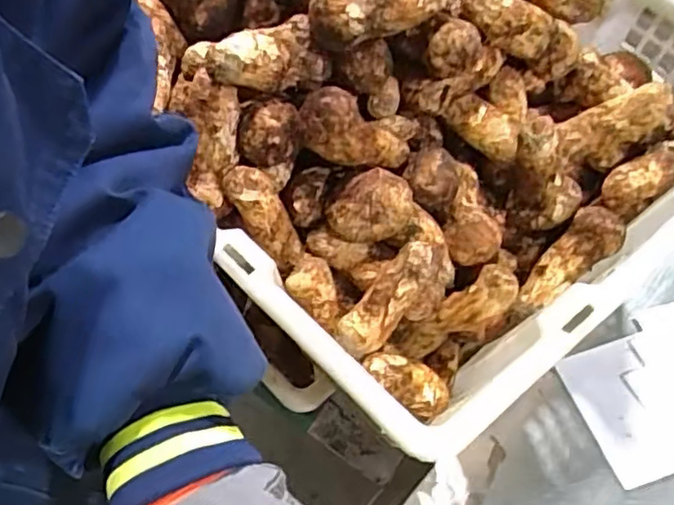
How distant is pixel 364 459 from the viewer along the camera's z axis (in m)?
0.81

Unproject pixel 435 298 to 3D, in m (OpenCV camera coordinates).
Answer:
(0.060, 0.029, 0.417)

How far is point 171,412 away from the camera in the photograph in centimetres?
24.9

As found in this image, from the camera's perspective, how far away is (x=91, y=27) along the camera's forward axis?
0.27 meters

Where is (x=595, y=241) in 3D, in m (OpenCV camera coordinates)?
(0.165, -0.007, 0.443)

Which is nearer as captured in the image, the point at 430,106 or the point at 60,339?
the point at 60,339

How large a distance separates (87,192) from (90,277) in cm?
4.2

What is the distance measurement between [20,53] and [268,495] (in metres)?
0.19

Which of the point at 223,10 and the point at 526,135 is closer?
the point at 526,135

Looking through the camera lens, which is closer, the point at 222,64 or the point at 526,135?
the point at 222,64

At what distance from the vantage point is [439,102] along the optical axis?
42.2 centimetres

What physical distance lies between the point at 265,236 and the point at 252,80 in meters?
0.10

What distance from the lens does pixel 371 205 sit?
0.40m

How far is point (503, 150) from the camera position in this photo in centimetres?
44.4

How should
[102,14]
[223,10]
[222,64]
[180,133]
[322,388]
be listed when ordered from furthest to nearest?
[322,388] > [223,10] > [222,64] > [180,133] > [102,14]

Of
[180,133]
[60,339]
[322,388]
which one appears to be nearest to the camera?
[60,339]

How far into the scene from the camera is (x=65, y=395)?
0.24 metres

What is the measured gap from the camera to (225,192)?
40.7 cm

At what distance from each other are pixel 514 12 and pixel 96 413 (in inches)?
13.56

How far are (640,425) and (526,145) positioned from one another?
0.887 feet

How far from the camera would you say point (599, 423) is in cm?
53.9

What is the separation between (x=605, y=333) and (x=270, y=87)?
0.37 meters

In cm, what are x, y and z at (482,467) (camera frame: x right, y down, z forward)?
(11.0, 16.8, 51.5)
